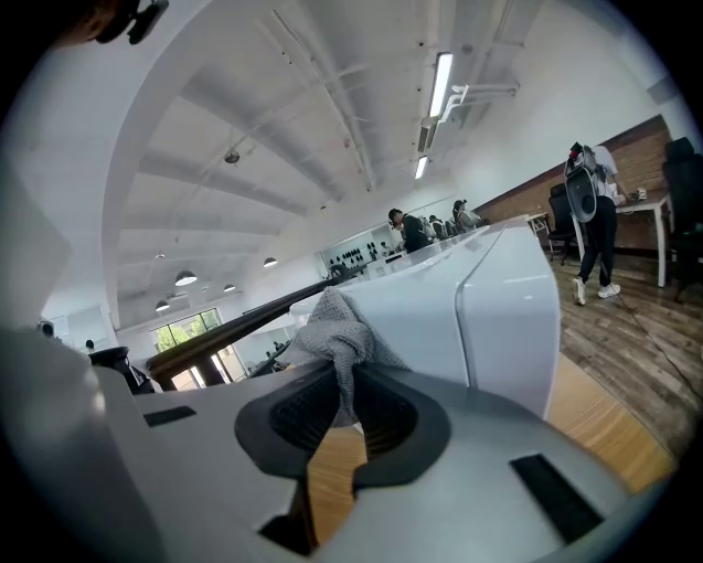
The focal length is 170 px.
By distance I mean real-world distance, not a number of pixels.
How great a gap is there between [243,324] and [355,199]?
6.117 metres

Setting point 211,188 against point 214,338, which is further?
point 211,188

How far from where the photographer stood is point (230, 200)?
3376mm

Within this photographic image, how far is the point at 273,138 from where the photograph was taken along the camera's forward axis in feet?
7.521

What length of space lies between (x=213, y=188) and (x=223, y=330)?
151.06 inches

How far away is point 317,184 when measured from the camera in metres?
4.137

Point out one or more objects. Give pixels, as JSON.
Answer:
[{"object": "grey cloth", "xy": [334, 329]}]

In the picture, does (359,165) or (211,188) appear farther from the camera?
(359,165)

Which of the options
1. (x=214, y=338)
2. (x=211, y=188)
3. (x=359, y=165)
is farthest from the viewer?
(x=359, y=165)

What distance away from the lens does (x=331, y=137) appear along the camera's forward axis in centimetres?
274.3

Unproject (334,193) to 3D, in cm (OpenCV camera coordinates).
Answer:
(-54.9, -292.6, 517.0)

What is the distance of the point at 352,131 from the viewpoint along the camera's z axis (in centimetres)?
249.6

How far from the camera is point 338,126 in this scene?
2.474m

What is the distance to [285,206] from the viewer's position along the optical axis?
16.042ft

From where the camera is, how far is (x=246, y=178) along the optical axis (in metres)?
3.103

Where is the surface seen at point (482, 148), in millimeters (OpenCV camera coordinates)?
(2952, -2984, 2564)

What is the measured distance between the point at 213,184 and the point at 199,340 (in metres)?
3.886

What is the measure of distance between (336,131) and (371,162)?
159.6 centimetres
